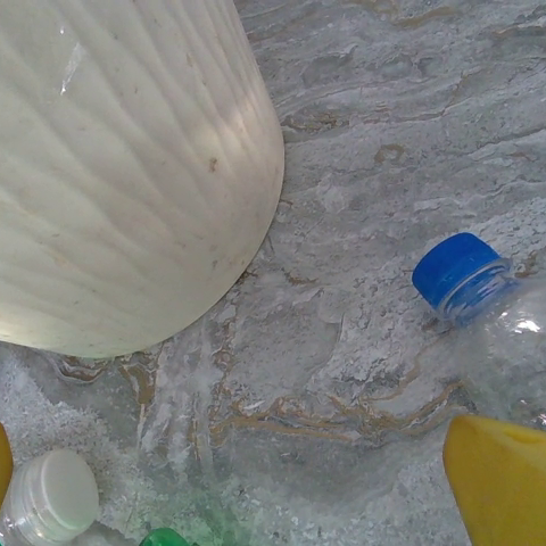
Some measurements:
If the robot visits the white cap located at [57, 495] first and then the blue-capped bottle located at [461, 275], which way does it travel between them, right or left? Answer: right
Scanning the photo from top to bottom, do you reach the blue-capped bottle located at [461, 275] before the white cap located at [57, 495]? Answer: yes
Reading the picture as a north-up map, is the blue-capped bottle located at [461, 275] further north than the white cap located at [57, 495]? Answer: yes
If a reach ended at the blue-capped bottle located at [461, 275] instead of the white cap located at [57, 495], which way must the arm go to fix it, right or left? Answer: left
